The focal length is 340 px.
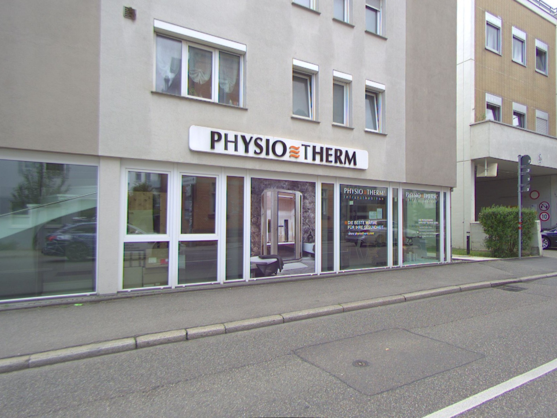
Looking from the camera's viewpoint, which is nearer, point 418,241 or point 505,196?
point 418,241

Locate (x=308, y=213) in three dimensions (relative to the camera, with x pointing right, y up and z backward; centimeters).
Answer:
(80, -11, -896)

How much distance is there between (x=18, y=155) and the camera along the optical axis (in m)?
6.06

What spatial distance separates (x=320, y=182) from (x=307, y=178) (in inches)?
17.1

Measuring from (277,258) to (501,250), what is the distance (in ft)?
31.3

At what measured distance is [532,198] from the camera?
21.1 meters

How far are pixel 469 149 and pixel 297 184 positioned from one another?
11189mm

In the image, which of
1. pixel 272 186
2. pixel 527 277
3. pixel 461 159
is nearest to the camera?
pixel 272 186

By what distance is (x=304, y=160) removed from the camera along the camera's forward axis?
860cm

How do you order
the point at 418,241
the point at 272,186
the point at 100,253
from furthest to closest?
the point at 418,241 > the point at 272,186 > the point at 100,253

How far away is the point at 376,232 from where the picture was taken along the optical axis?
1260cm

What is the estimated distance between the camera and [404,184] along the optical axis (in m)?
10.7

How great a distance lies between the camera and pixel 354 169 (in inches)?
373

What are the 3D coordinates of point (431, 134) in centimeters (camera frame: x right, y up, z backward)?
(508, 238, -1122)

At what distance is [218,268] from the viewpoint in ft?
25.4

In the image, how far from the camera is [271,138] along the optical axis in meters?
8.10

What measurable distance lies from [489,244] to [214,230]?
423 inches

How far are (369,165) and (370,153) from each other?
13.8 inches

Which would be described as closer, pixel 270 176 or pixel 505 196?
pixel 270 176

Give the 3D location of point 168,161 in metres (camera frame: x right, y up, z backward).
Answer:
(-2.31, 0.96, -7.27)

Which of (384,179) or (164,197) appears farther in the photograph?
(384,179)

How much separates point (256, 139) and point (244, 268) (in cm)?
290

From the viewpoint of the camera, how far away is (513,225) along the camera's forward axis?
42.2 feet
